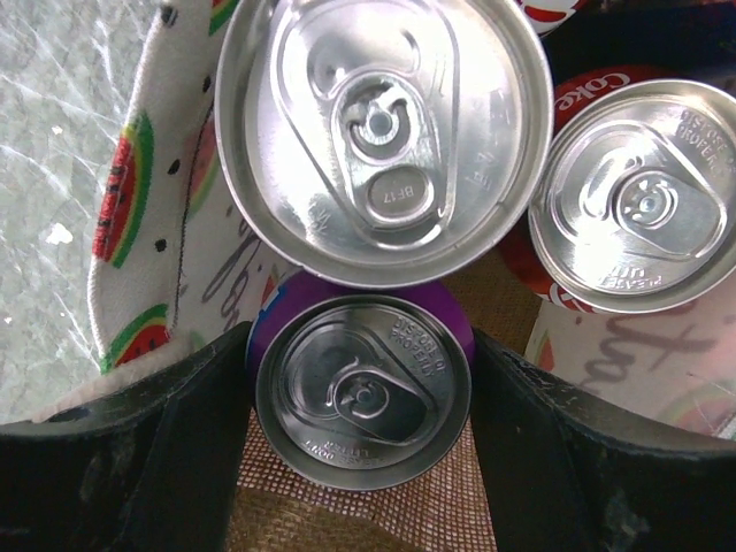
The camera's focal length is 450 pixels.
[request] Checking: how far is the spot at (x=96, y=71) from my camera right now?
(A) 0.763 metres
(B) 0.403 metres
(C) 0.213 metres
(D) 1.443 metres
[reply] C
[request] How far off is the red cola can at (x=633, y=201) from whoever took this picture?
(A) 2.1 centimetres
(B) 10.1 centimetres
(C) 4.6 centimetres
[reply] B
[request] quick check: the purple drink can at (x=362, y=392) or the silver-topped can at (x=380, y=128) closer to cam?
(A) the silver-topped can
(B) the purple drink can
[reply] A
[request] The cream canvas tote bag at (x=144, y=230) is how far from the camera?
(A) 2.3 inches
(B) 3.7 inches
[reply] B
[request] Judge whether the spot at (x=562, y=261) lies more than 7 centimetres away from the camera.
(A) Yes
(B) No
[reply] A
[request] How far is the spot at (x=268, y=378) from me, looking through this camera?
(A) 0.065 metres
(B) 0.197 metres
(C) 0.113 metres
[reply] C
